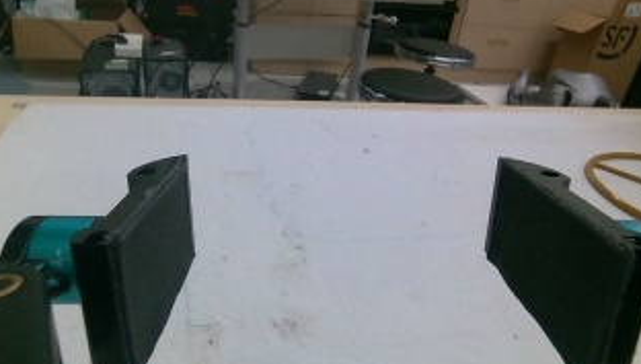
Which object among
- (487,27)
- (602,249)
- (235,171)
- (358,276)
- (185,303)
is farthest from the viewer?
(487,27)

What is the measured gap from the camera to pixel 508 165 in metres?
0.099

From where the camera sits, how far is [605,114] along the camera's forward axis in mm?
534

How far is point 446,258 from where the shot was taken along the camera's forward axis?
0.837 feet

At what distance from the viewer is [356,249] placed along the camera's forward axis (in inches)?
9.92

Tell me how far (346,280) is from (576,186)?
232 mm

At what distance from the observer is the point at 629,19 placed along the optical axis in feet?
8.596

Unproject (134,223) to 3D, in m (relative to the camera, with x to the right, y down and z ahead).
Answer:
(-0.030, 0.007, 0.072)

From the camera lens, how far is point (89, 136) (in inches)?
12.94

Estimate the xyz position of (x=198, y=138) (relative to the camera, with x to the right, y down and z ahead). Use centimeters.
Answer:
(-9.7, -3.4, 34.8)

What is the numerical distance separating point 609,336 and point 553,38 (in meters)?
3.457

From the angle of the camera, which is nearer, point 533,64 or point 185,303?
point 185,303

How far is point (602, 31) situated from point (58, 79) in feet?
9.957

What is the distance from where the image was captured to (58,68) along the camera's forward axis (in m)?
2.178

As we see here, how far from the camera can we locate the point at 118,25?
2.198m

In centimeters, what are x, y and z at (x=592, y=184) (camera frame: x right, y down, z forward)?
(21.2, 0.1, 35.8)

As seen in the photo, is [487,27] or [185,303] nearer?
[185,303]

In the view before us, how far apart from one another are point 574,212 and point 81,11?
273.3cm

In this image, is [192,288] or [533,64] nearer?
[192,288]

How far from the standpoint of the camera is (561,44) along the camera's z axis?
2922 millimetres

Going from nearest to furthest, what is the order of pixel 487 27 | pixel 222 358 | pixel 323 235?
pixel 222 358
pixel 323 235
pixel 487 27

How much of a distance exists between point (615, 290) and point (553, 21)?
3.423 meters

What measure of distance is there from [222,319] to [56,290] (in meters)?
0.133
